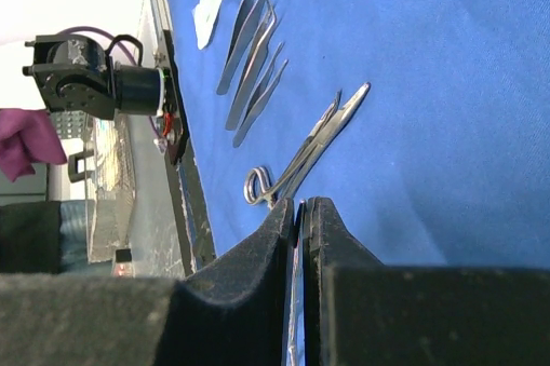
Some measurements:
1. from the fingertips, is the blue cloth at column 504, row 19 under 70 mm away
No.
